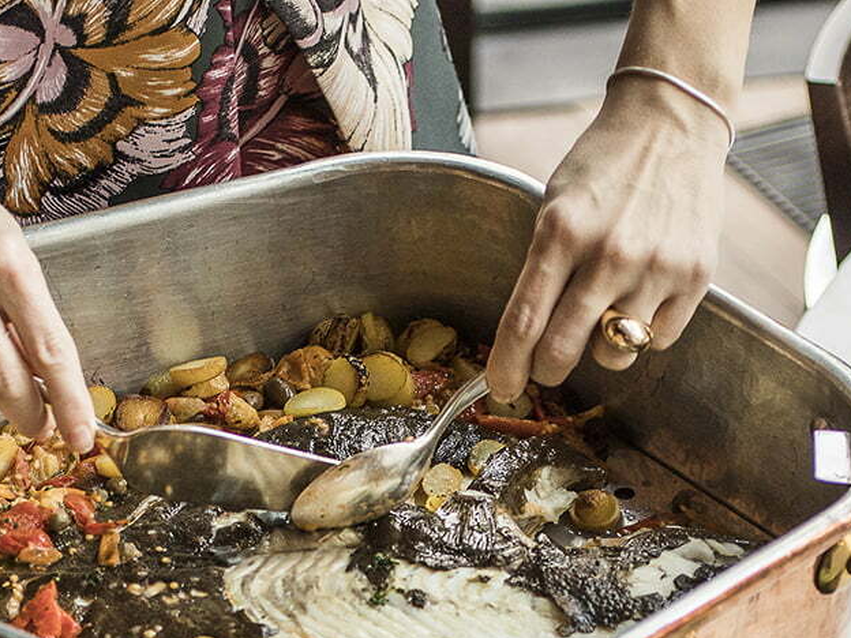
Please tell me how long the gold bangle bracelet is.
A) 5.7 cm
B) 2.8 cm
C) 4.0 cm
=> A
